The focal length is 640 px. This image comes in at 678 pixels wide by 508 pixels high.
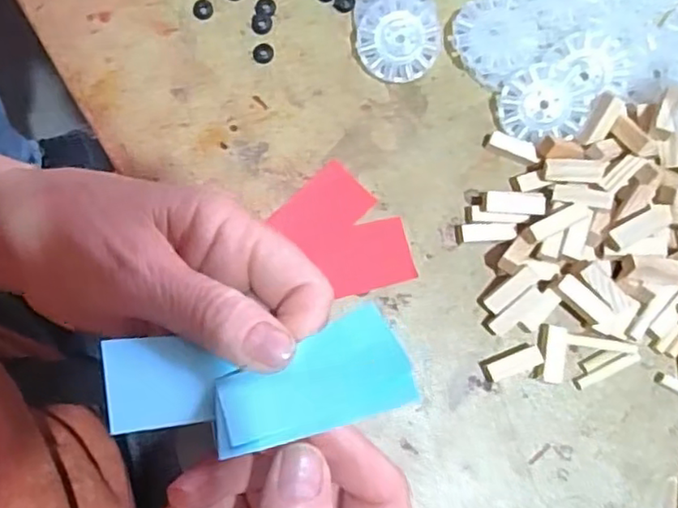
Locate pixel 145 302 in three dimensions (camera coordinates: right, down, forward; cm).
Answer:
(-6.2, 1.5, 19.8)

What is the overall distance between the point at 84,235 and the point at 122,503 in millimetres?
227

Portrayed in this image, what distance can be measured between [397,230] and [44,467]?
21.2cm

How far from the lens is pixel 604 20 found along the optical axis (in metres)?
0.316

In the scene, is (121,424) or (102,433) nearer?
(121,424)

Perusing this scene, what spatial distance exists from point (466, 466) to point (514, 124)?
15.9 cm

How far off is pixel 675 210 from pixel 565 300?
0.065 m

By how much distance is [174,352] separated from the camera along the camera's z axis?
0.207m

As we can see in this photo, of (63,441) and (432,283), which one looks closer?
(432,283)

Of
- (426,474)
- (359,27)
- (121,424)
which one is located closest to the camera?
(121,424)

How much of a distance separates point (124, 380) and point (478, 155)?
197 mm

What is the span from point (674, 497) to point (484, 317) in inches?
4.27

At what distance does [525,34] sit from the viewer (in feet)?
1.035

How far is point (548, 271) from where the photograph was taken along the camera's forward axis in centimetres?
29.8

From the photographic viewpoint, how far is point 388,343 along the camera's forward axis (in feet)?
0.652

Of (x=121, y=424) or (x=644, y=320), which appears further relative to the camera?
(x=644, y=320)

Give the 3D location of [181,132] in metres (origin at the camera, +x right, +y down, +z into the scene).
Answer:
(-0.076, -0.058, 0.296)

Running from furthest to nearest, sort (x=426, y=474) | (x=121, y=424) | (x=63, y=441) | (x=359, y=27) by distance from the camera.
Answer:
(x=63, y=441) > (x=359, y=27) > (x=426, y=474) > (x=121, y=424)

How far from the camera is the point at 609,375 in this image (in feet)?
0.959

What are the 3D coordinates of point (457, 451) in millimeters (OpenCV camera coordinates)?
(50, 86, 282)

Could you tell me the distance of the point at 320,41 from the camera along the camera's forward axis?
31.5 centimetres

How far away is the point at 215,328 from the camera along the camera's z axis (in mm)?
200

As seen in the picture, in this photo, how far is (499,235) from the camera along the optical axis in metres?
0.297
